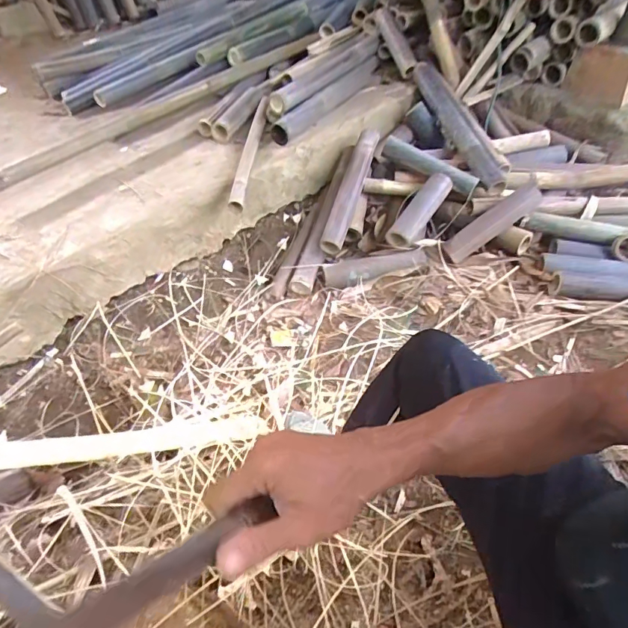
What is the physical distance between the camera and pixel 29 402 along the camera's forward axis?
1.181m

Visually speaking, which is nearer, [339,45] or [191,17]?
[339,45]

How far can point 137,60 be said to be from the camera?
1783mm

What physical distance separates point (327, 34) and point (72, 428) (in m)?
1.824

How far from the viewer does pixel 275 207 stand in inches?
61.85

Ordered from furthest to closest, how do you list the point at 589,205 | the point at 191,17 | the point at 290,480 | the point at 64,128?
the point at 191,17 → the point at 64,128 → the point at 589,205 → the point at 290,480

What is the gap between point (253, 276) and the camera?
4.813 feet

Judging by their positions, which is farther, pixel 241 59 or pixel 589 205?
pixel 241 59

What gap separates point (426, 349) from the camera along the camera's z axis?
63.5 centimetres

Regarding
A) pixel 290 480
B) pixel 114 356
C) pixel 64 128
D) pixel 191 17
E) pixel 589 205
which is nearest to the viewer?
pixel 290 480

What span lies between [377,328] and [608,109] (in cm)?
130.6

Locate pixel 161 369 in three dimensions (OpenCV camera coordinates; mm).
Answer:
(-420, 153, 1253)

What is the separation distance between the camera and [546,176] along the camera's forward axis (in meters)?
1.570

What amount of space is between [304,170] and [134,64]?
0.837m

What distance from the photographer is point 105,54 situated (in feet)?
5.843

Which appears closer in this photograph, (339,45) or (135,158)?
(135,158)

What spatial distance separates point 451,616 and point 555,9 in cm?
201.1

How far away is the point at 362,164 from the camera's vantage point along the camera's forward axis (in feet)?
5.168

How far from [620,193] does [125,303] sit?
170.0 centimetres

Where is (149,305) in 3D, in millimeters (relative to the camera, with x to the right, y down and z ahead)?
(-482, -25, 1340)

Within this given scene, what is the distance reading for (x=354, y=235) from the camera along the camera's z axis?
1512 millimetres

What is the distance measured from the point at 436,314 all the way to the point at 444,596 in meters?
0.724

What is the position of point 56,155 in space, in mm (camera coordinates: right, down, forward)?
(-760, -467, 1346)
